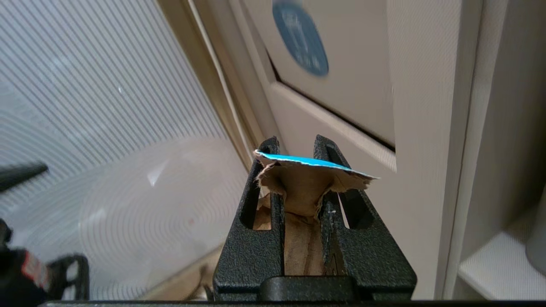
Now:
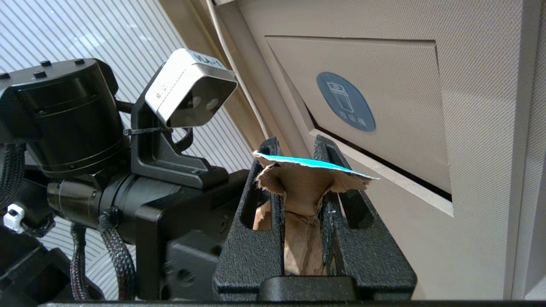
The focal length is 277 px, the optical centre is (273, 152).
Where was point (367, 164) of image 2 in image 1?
[321, 116]
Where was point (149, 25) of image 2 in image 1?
out of view
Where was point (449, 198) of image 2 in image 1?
[393, 150]
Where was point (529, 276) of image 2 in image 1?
[466, 240]
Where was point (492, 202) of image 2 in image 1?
[433, 145]
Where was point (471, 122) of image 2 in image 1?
[416, 33]
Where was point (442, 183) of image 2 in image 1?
[387, 133]
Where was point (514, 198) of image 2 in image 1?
[456, 137]
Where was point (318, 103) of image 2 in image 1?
[276, 46]
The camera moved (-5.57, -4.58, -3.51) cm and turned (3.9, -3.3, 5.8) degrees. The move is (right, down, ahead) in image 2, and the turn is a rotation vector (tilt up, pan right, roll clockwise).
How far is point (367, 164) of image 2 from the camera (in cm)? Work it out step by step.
Same point in image 1: (321, 116)
Lens distortion: small
With the camera's turn undone = (321, 116) rotated by (-3.9, 3.3, -5.8) degrees = (334, 129)
Shift in y = 129 - 164 = -35 px
Pixels from centre = 129 - 152 = -23 px
Depth = (focal length · move down - pixels from centre · move ahead) / shift = (277 · (-4.58) - (-23) · (-3.51)) / (-35) = (-1268.66 - 80.73) / (-35) = -1349.39 / (-35) = 38.6 cm
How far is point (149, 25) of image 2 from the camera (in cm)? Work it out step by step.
Same point in image 1: out of view, so can't triangulate
Depth by eye ≈ 48.0 cm
